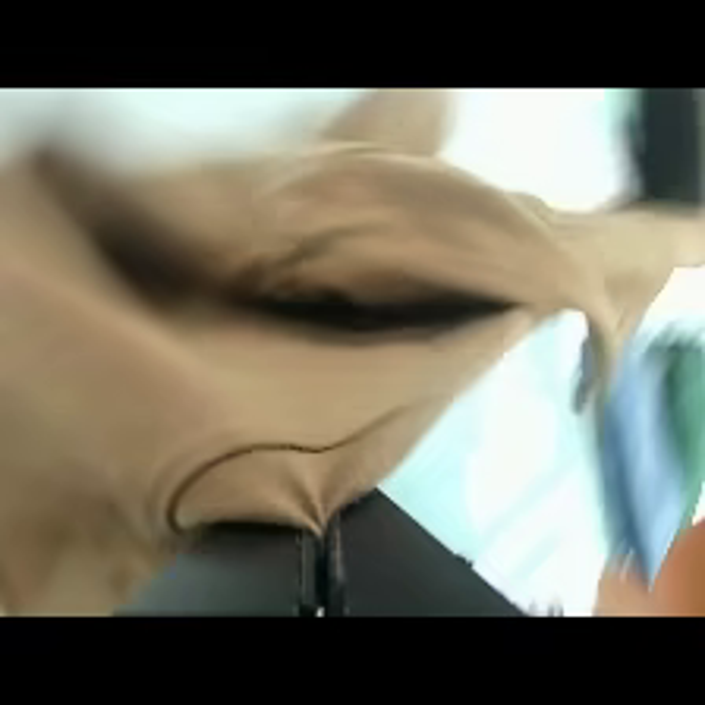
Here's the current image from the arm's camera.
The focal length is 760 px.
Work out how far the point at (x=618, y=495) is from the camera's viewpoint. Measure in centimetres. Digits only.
99.6
